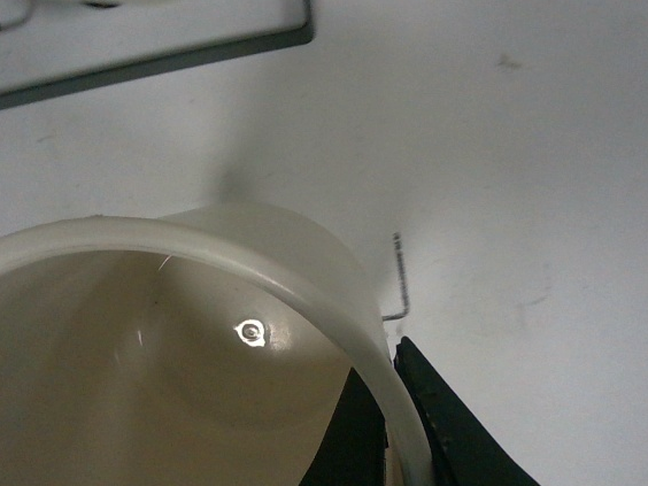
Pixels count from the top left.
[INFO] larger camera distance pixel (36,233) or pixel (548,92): pixel (548,92)
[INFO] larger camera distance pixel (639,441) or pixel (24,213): pixel (24,213)
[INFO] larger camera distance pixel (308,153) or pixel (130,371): pixel (308,153)
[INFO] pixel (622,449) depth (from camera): 17.8 centimeters
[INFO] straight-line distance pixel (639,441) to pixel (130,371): 19.2 centimeters
